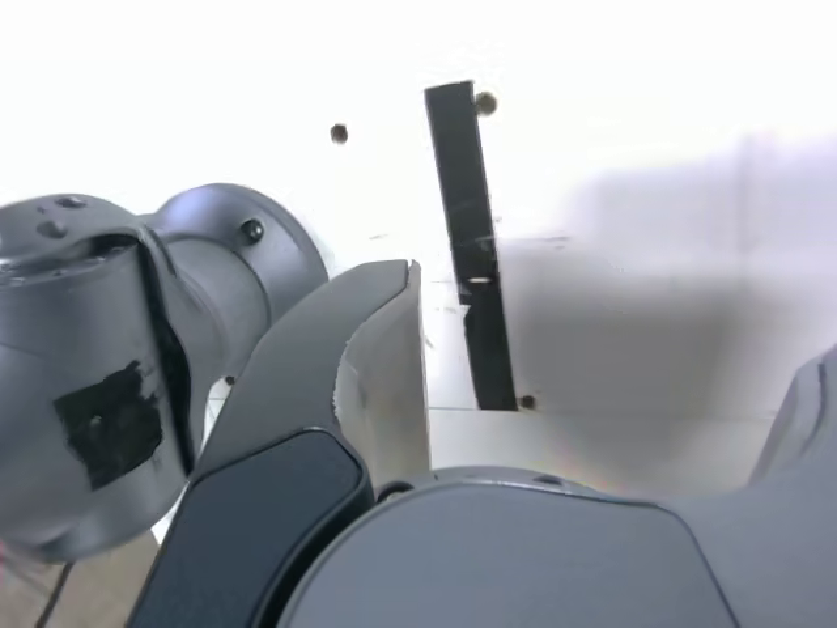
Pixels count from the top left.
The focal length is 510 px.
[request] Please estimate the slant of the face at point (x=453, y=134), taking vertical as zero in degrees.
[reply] 90
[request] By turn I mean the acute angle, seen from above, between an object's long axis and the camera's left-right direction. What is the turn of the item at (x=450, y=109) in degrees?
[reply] 79
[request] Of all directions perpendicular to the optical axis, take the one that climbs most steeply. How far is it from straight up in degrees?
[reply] 60
